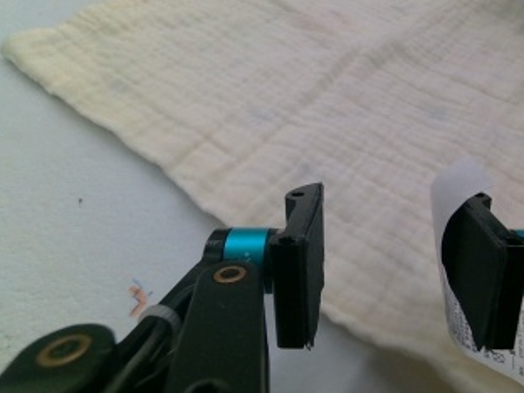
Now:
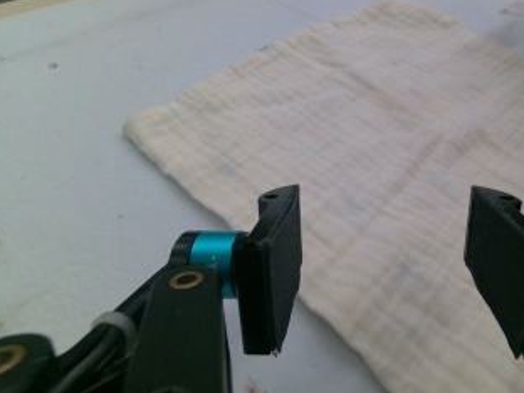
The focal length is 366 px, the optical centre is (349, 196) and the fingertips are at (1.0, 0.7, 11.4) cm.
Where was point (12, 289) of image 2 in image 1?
out of view
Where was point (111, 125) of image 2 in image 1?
out of view
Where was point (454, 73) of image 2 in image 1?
out of view
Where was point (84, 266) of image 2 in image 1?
out of view
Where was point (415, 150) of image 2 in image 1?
[330, 64]
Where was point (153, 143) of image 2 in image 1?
[37, 63]
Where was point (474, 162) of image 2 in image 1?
[390, 73]
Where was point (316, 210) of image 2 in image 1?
[218, 121]
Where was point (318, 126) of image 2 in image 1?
[228, 46]
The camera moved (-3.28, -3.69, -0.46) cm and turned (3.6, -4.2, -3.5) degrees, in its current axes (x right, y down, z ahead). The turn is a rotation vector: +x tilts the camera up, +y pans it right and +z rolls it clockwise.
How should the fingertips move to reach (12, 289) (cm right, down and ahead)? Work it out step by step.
Same point in image 1: out of view, so can't triangulate
Depth ≈ 15.4 cm
Right of the camera = (x − centre x) × depth ÷ focal length = (12 − 349) × 15.4 ÷ 366 = -14.2 cm
Down from the camera = (y − centre y) × depth ÷ focal length = (289 − 196) × 15.4 ÷ 366 = 3.9 cm
Offset = (right, down, depth) − fingertips = (-14.2, 3.9, 15.4) − (1.0, 0.7, 11.4) = (-15.2, 3.2, 4.0) cm
Between the fingers? no
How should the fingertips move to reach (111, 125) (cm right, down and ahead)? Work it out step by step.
Same point in image 1: out of view, so can't triangulate
Depth ≈ 22.4 cm
Right of the camera = (x − centre x) × depth ÷ focal length = (111 − 349) × 22.4 ÷ 366 = -14.6 cm
Down from the camera = (y − centre y) × depth ÷ focal length = (125 − 196) × 22.4 ÷ 366 = -4.3 cm
Offset = (right, down, depth) − fingertips = (-14.6, -4.3, 22.4) − (1.0, 0.7, 11.4) = (-15.6, -5.0, 11.0) cm
Between the fingers? no
